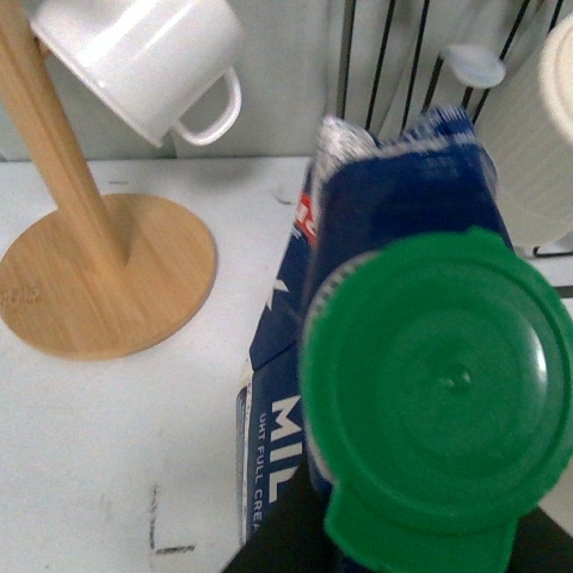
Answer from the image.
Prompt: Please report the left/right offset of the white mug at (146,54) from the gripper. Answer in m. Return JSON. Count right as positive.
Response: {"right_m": -0.084}

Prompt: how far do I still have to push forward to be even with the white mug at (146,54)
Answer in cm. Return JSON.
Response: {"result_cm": 13.5}

